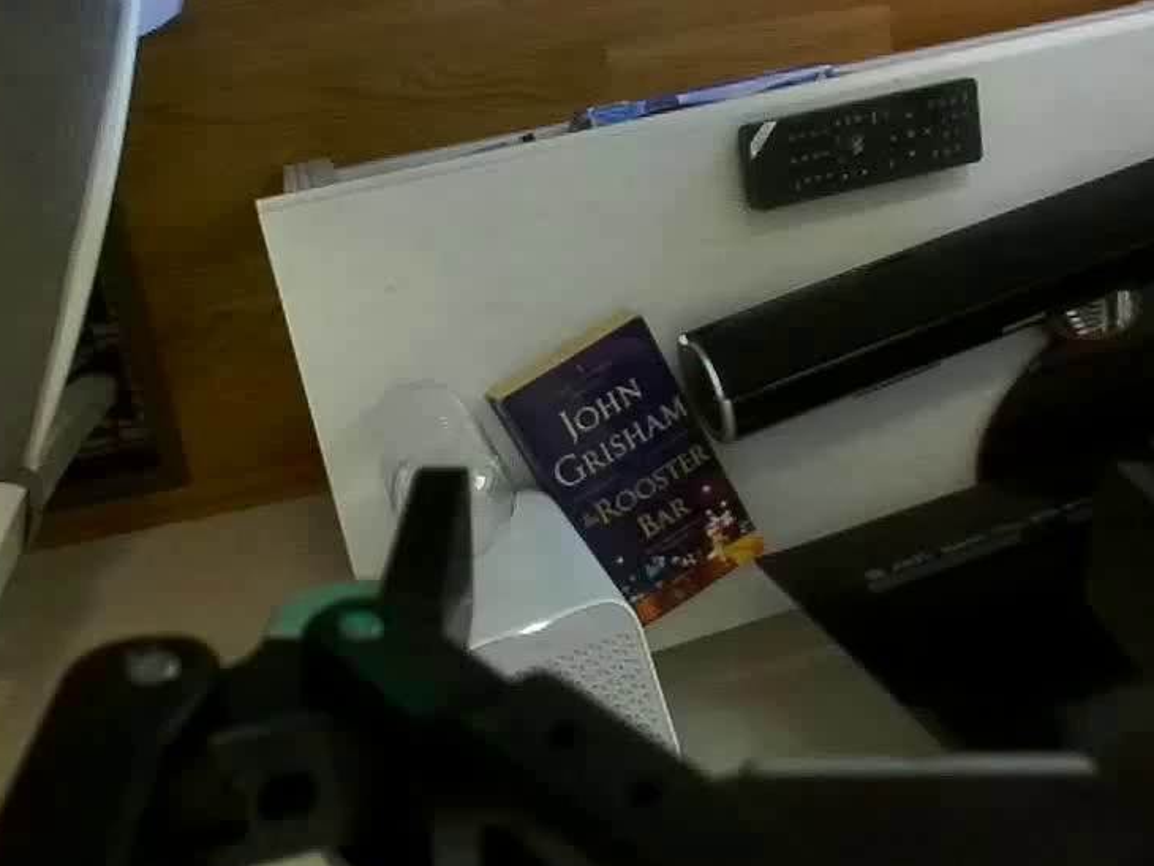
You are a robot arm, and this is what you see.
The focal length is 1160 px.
From the image, the width of the black remote is estimated at 5.6 centimeters.
Judging from the image, the black remote is about 16.2 centimeters long.
The estimated distance from the soundbar located at (1097, 237) to the book located at (625, 462) is 33.3 centimeters.
